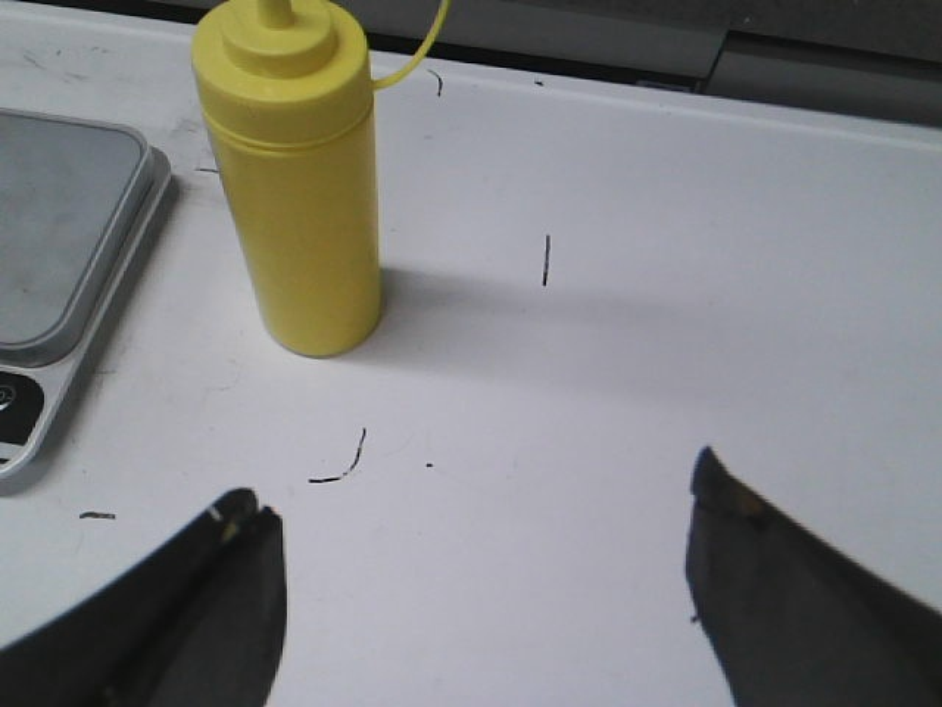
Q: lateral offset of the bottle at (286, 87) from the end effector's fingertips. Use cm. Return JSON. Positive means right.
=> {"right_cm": -6.4}
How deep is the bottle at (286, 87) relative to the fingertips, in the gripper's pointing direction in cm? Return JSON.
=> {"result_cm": 15.6}
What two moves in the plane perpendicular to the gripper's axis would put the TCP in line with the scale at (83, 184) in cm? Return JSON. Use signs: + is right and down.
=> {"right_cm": -20.1, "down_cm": -1.2}
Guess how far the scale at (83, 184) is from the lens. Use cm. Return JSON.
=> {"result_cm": 37.3}
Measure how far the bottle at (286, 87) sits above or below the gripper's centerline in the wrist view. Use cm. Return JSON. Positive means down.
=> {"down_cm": -6.3}
